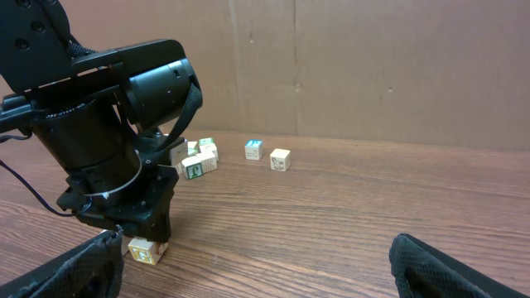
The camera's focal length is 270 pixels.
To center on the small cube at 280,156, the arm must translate right.
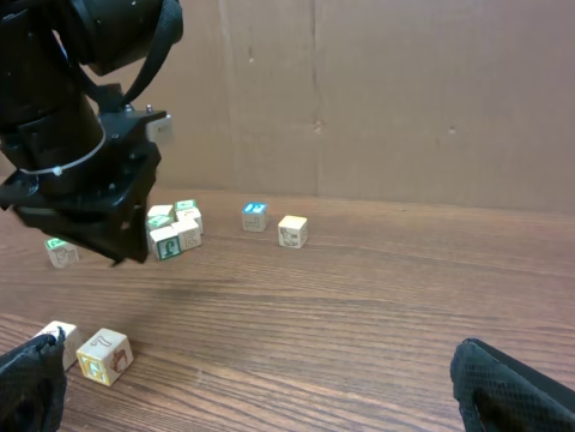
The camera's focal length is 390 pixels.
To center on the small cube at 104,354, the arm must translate left.
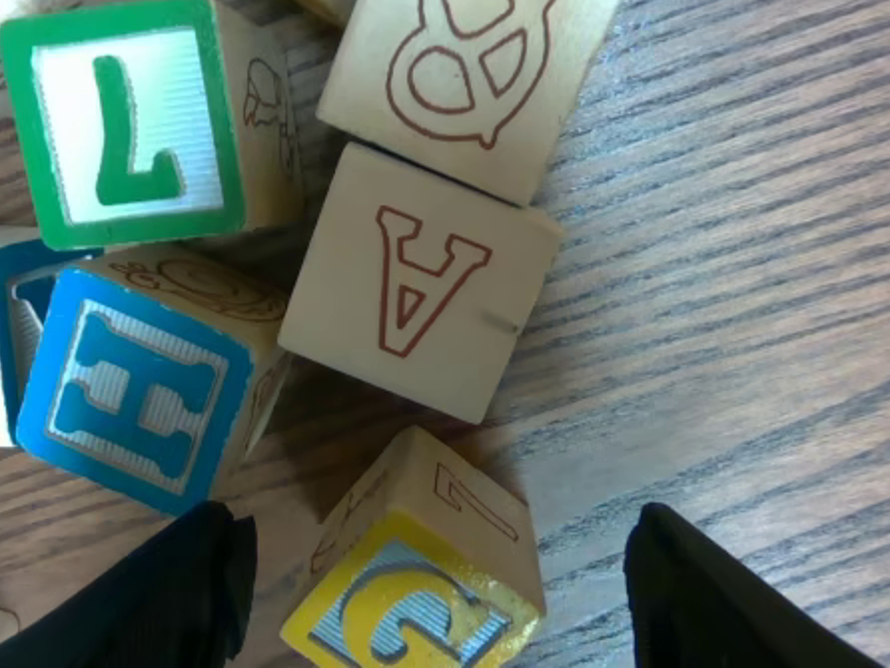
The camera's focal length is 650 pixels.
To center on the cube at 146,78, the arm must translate left.
